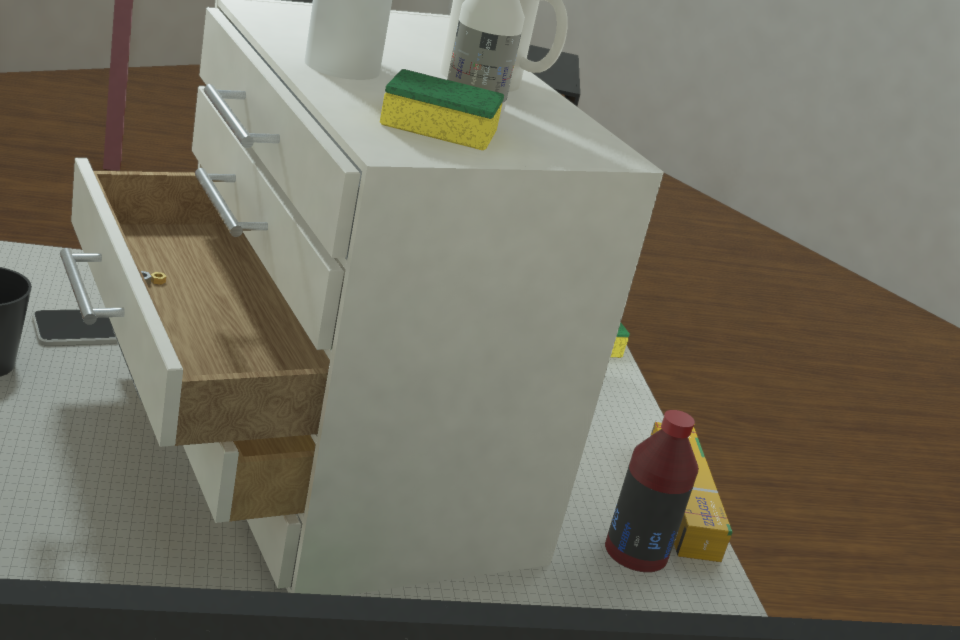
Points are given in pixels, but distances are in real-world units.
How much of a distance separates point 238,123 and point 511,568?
0.494 meters

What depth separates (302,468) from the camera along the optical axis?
3.450ft

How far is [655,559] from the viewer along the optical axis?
1245 millimetres

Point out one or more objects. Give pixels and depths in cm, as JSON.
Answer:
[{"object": "bottle", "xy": [654, 496], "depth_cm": 120.9}]

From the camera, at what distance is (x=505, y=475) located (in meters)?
1.140

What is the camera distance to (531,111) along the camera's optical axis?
112.1cm

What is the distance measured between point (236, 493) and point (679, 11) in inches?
145.03

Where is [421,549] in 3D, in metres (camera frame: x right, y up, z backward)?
(-0.054, -0.210, -1.142)

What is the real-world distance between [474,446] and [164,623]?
18.21 inches

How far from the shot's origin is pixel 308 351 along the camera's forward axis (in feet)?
3.779

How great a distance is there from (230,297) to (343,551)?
0.921 ft

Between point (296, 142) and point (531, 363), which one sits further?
point (531, 363)

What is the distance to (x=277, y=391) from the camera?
1.001 metres

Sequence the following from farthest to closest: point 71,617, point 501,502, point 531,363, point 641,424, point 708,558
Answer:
point 641,424
point 708,558
point 501,502
point 531,363
point 71,617

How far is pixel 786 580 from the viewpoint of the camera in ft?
8.132

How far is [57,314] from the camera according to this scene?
1.444m

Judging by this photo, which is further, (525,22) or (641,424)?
(641,424)

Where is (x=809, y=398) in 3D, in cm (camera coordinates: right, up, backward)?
(84.6, -20.2, -319.8)
